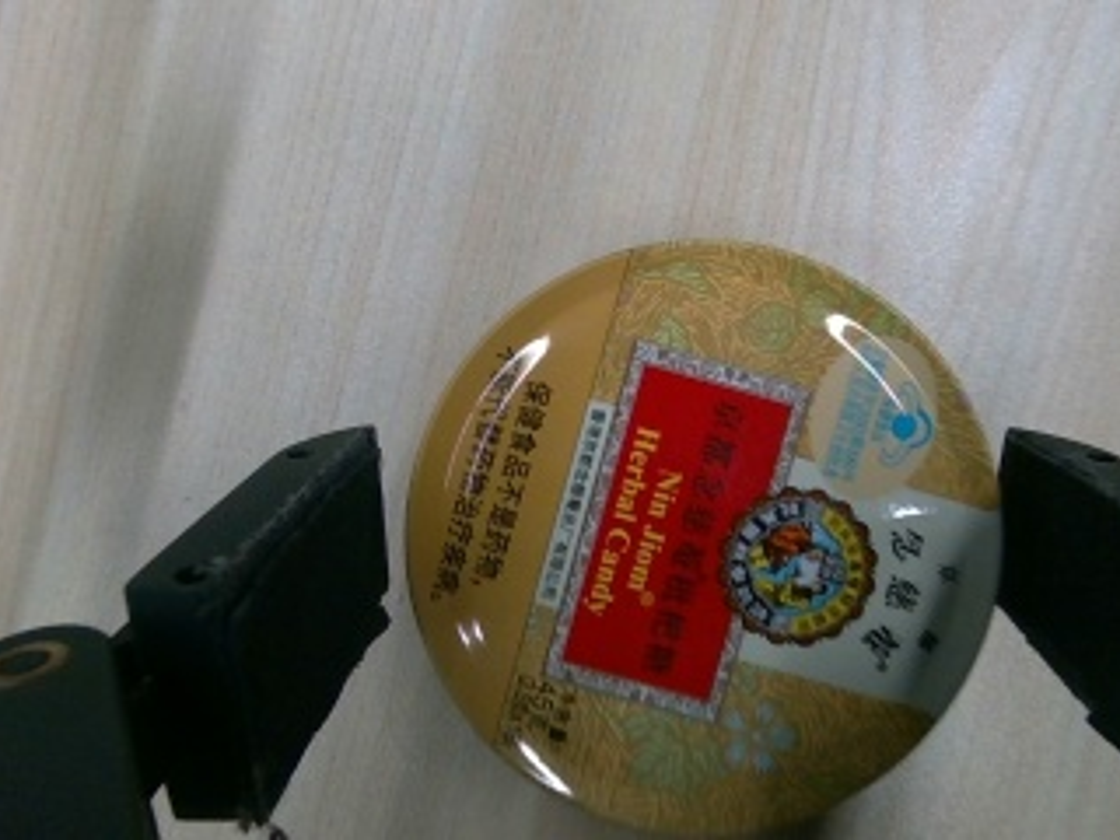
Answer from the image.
The real-world width of the round candy tin is close to 7cm.
The red label is at a depth of 9cm.
